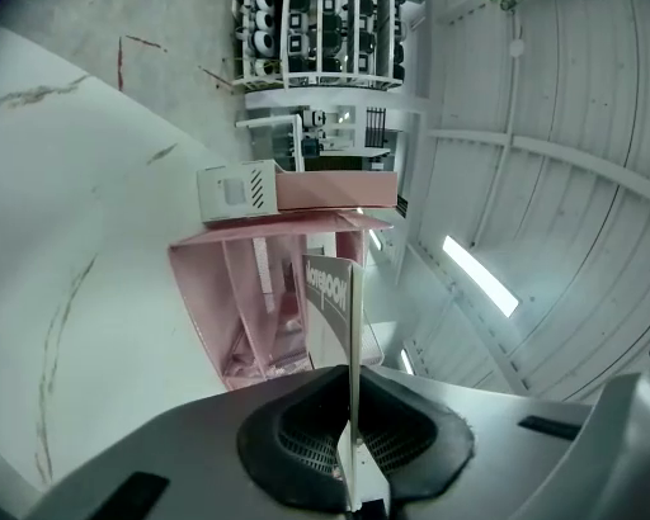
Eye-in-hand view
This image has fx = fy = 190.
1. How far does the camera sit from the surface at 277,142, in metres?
2.819 m
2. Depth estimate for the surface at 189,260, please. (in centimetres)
25.1 cm
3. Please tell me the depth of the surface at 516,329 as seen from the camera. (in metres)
1.313 m
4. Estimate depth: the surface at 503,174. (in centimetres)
142.4 cm
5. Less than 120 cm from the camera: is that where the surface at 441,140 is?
no
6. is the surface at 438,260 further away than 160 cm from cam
yes
